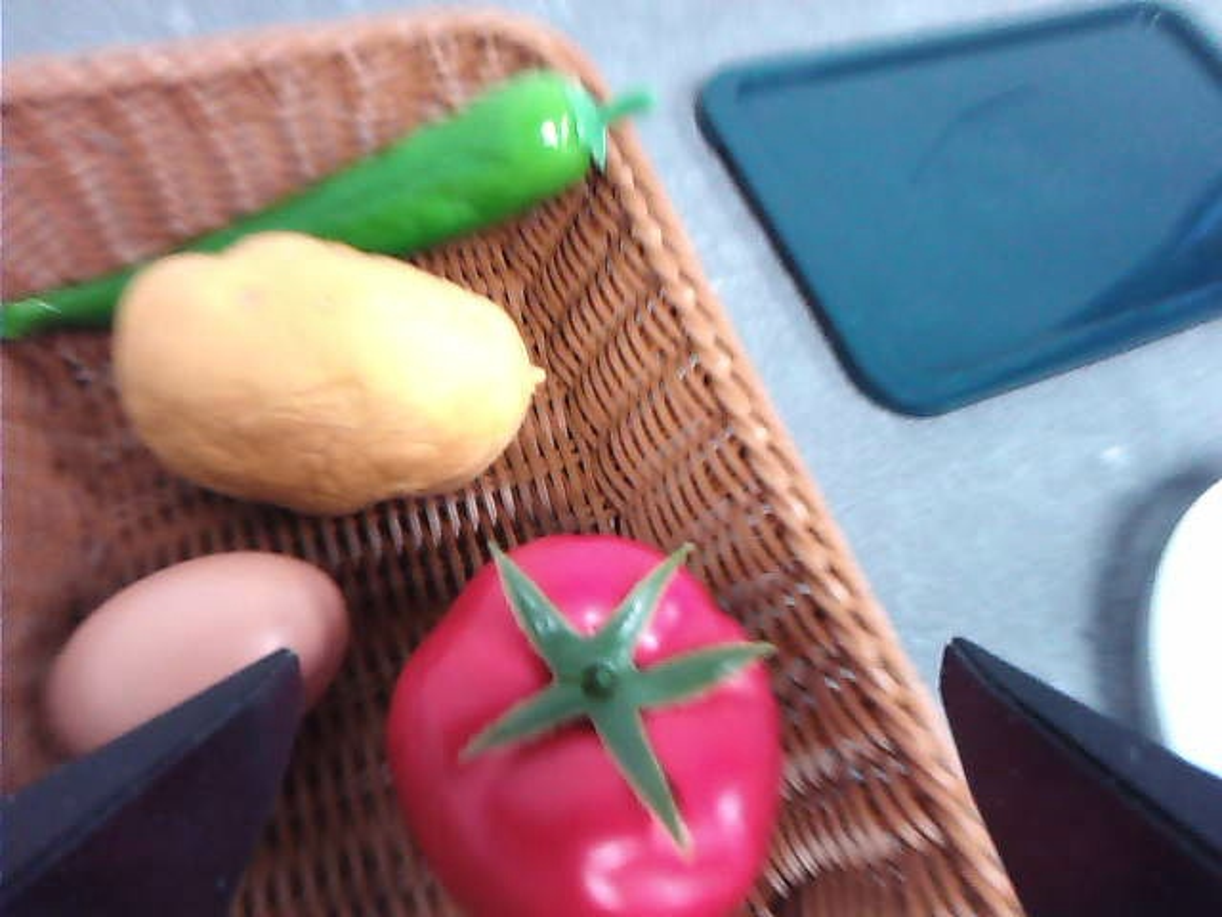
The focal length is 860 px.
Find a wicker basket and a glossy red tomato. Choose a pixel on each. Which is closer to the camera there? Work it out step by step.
Wicker basket: at (688, 419), depth: about 22.1 cm
Glossy red tomato: at (587, 747), depth: about 15.1 cm
Compare the depths: 15.1 < 22.1
Closer: glossy red tomato
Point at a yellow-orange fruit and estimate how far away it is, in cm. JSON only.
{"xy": [314, 373], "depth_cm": 19.0}
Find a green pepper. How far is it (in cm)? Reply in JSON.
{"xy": [384, 193], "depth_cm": 23.8}
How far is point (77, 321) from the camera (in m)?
0.232
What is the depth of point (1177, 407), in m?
0.313
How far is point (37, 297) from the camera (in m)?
0.226
